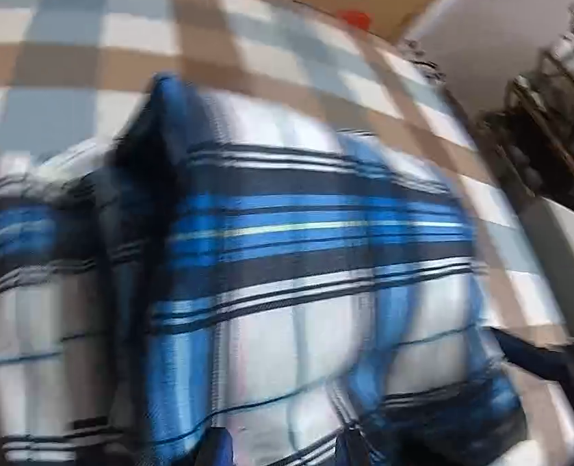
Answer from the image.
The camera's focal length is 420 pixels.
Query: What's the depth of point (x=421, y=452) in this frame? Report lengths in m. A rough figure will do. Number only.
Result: 0.16
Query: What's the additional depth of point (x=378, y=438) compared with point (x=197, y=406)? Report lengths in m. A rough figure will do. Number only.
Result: 0.04
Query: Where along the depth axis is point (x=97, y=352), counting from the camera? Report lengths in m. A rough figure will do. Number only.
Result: 0.14
